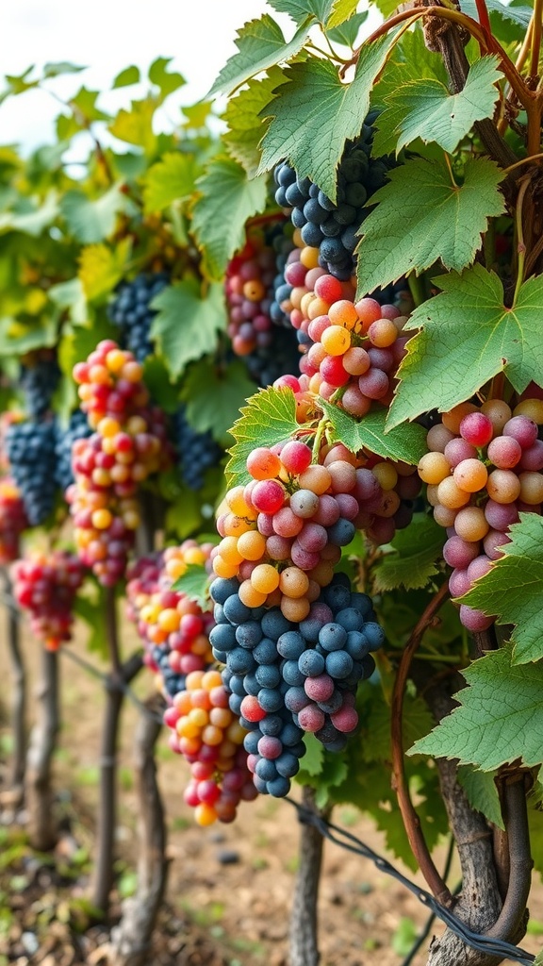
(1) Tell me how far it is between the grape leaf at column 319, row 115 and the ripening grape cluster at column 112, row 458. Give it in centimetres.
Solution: Roughly 37.0 centimetres
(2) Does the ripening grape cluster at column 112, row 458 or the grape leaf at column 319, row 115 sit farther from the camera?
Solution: The ripening grape cluster
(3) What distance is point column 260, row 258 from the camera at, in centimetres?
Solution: Roughly 84.1 centimetres
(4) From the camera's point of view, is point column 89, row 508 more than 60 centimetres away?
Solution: Yes
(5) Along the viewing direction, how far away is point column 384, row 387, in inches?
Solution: Roughly 26.5 inches
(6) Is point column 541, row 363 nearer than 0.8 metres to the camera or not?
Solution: Yes
